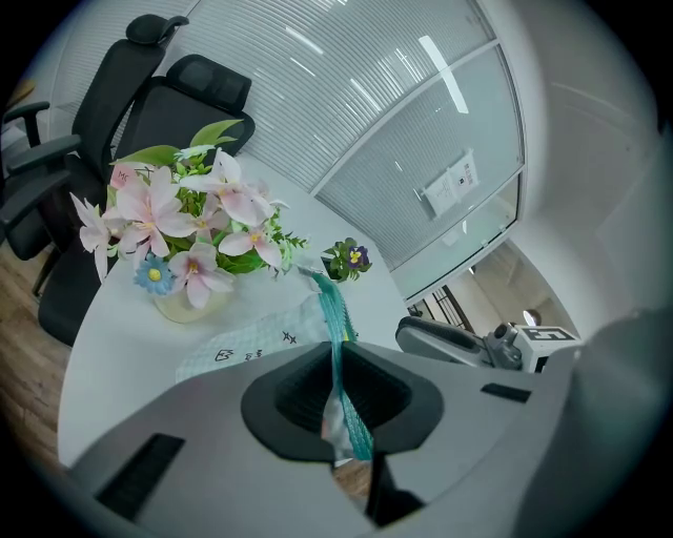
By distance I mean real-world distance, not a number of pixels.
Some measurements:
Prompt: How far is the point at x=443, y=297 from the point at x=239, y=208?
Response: My estimate is 119.3 inches.

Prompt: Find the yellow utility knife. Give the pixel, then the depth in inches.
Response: I don't see any yellow utility knife in this image.

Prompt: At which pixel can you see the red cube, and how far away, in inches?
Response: I can't spot any red cube.

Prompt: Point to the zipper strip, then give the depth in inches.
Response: x=338, y=347, 4.0 inches

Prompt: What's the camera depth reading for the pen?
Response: I can't find the pen in this picture.

